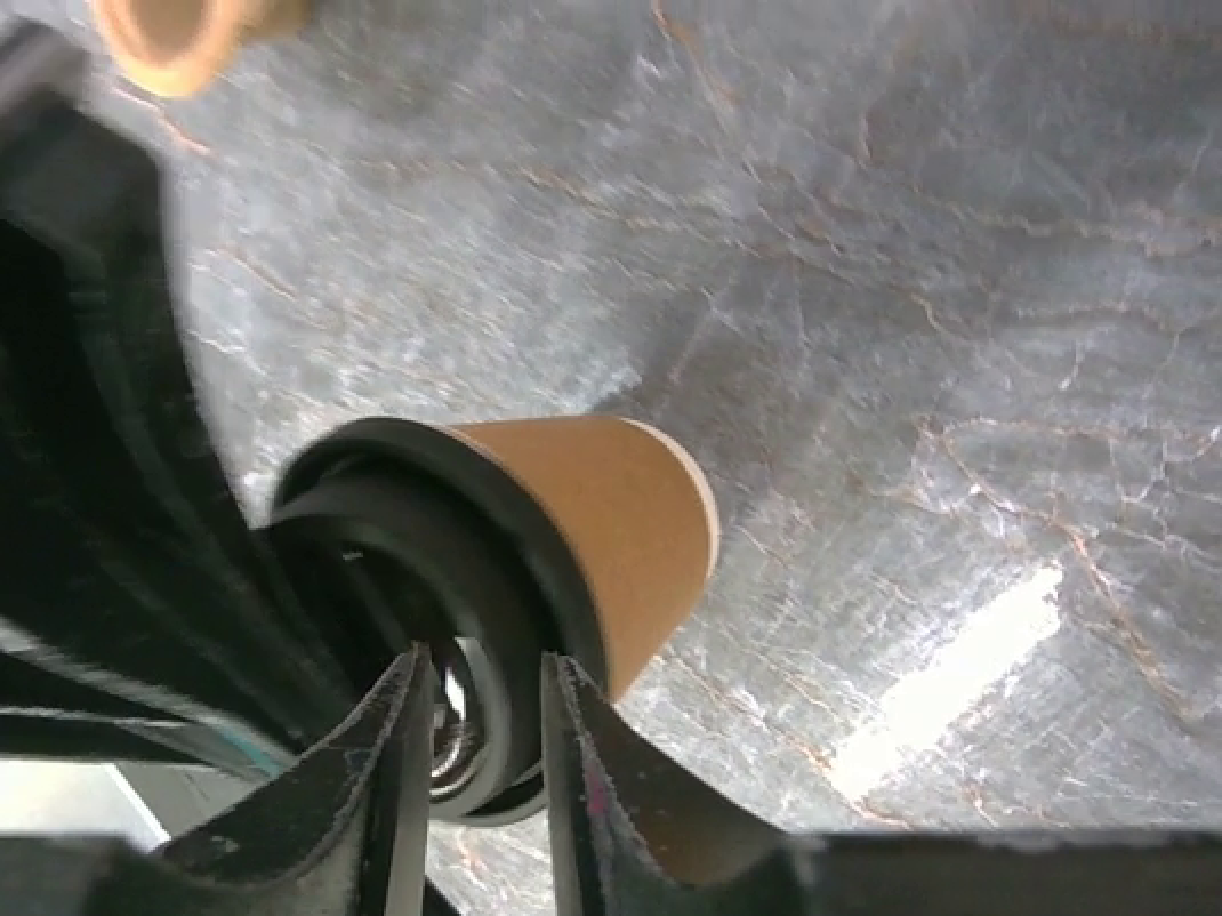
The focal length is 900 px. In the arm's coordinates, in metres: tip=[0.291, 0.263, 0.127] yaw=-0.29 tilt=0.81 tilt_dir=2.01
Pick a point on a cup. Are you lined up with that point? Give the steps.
Cup: at (626, 535)
Going straight down, the gripper lands at: (559, 630)
Offset right in the picture ≈ -0.001 m
Offset up in the picture ≈ 0.011 m
Picture right, in the arm's axes = (cos(yaw), sin(yaw)) = (cos(-0.29), sin(-0.29)) = (0.958, -0.286)
Picture up, in the arm's axes = (-sin(yaw), cos(yaw)) = (0.286, 0.958)
Move = offset right × picture right + offset up × picture up = -0.001 × (0.958, -0.286) + 0.011 × (0.286, 0.958) = (0.002, 0.011) m
Target = tip + move = (0.291, 0.263) + (0.002, 0.011) = (0.293, 0.274) m
Distance to move = √(0.002² + 0.011²) = 0.011 m
Lined up (within 0.02 m)? 0.011 < 0.02, so yes
